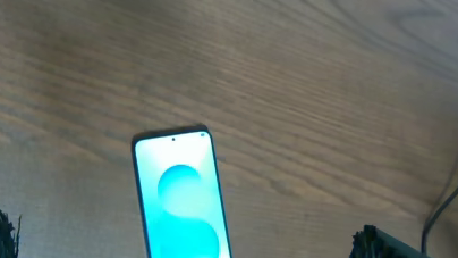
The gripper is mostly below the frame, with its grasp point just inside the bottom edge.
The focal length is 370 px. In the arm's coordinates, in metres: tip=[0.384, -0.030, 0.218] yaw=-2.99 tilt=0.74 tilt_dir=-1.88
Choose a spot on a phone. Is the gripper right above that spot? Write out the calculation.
Phone: pixel (174, 152)
Going straight down, the gripper lands at: (77, 209)
Offset right in the image ≈ 0.078 m
Offset up in the image ≈ 0.049 m
Image right, in the arm's axes = (cos(yaw), sin(yaw)) = (cos(-2.99), sin(-2.99)) = (-0.989, -0.151)
Image up, in the arm's axes = (-sin(yaw), cos(yaw)) = (0.151, -0.989)
Move = offset right * image right + offset up * image up = 0.078 * (-0.989, -0.151) + 0.049 * (0.151, -0.989) = (-0.070, -0.060) m
Goal = tip + move = (0.384, -0.030) + (-0.070, -0.060) = (0.314, -0.090) m
Distance to move = sqrt((-0.070)^2 + (-0.060)^2) = 0.092 m
Lined up (within 0.02 m)? 0.092 >= 0.02, so no
